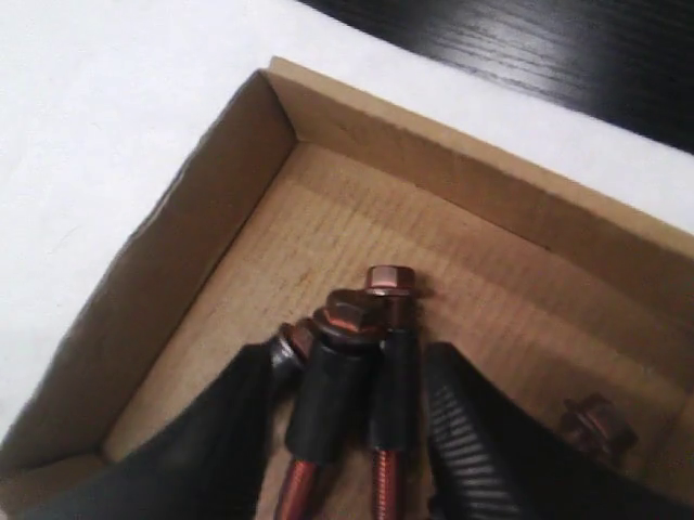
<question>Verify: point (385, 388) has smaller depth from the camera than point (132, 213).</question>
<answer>yes</answer>
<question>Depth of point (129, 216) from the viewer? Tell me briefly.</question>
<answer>The distance from the camera to point (129, 216) is 8.2 inches.</answer>
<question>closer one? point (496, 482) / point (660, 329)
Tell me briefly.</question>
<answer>Between point (660, 329) and point (496, 482), the nearer to the camera turns out to be point (496, 482).</answer>
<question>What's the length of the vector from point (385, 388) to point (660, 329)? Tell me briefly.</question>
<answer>Point (385, 388) and point (660, 329) sit about 3.1 inches from each other.</answer>
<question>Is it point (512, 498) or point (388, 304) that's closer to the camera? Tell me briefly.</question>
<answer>In the depth comparison of point (512, 498) and point (388, 304), the closer one is point (512, 498).</answer>
